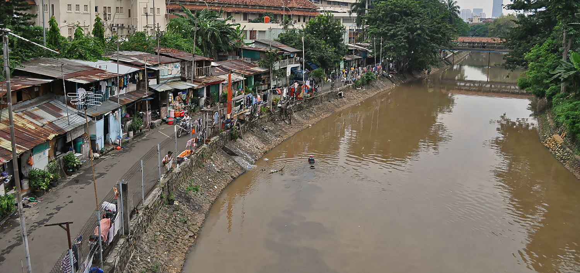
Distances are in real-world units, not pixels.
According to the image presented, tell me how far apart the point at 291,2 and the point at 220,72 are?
31031 millimetres

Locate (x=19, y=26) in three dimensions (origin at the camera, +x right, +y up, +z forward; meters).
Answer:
(-11.68, 4.76, 21.50)

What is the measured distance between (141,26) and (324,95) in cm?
1744

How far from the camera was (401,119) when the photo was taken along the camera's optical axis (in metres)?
36.0

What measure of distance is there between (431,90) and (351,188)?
33.0 metres

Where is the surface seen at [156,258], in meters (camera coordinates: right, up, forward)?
(-3.58, -3.25, 13.30)

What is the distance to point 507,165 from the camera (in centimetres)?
2519

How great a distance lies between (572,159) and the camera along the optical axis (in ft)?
80.2

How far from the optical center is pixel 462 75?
2589 inches

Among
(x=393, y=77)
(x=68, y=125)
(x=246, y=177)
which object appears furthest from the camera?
(x=393, y=77)

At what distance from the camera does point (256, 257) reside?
1462cm

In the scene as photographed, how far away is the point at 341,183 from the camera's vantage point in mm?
21109

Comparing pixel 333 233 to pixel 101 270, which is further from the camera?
pixel 333 233

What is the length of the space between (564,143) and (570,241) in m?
11.7

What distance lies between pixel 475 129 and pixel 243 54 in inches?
692

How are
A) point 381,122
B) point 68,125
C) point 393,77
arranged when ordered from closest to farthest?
point 68,125 → point 381,122 → point 393,77

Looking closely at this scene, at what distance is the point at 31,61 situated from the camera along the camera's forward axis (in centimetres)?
1967

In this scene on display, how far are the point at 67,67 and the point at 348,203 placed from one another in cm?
1224

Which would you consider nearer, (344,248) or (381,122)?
(344,248)

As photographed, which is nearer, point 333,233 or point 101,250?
point 101,250

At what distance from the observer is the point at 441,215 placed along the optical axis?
18156 mm

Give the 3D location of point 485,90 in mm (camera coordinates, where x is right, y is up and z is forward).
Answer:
(19918, 4640, 50656)

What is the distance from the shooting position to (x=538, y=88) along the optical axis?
33.2m
